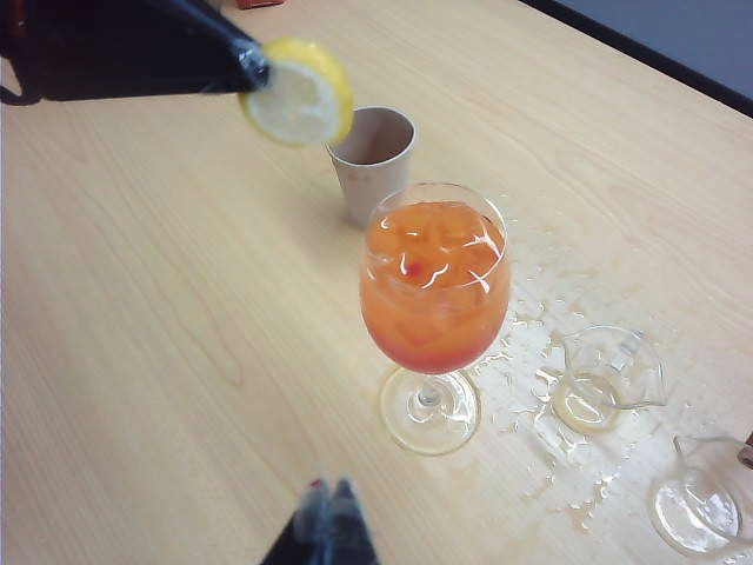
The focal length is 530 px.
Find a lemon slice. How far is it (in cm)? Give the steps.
Position in the image: (304, 106)
Edge pixels: (280, 142), (324, 49)
Size in the image = sqrt((324 - 280)^2 + (142 - 49)^2) = 103 px
Actual size: about 3.9 cm
Depth = focal length * actual size / size in the image = 530 * 3.9 / 103 = 20.1 cm
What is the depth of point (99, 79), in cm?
20.0
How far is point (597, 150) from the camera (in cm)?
55.1
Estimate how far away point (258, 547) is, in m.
0.353
